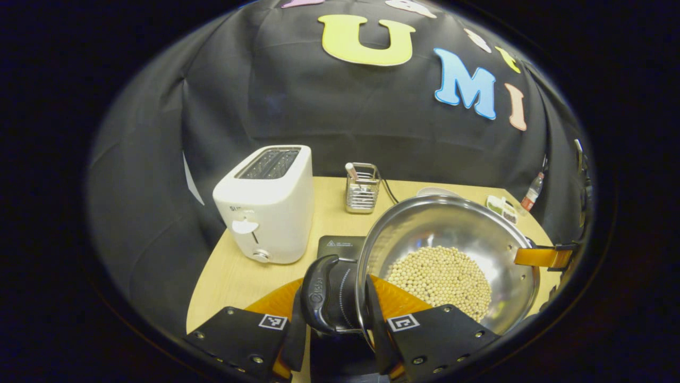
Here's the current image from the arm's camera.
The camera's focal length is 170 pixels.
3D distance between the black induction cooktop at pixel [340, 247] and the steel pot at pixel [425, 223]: 0.144m.
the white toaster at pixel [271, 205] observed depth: 0.190m.
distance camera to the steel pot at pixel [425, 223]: 0.213m.
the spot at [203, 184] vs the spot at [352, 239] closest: The spot at [352, 239].
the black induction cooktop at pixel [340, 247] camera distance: 0.275m.
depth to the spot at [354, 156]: 0.593m.
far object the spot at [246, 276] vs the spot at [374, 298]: The spot at [246, 276].
